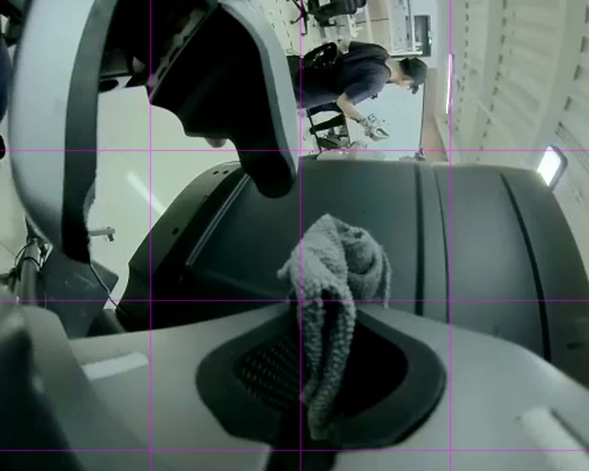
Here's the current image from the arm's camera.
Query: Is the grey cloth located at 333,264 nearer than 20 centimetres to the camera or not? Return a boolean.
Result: true
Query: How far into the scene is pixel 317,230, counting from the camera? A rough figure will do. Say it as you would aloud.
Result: eleven centimetres
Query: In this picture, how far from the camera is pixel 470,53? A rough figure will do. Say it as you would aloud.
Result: one hundred sixty-seven centimetres
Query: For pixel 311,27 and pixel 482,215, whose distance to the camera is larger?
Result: pixel 311,27
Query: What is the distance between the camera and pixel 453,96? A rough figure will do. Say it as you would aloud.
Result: two hundred forty-nine centimetres
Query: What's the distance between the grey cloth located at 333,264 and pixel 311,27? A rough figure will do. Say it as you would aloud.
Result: four hundred sixteen centimetres
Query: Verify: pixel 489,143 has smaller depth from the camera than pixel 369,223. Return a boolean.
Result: false
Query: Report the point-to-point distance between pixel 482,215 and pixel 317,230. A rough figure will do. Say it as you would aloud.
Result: twenty-four centimetres
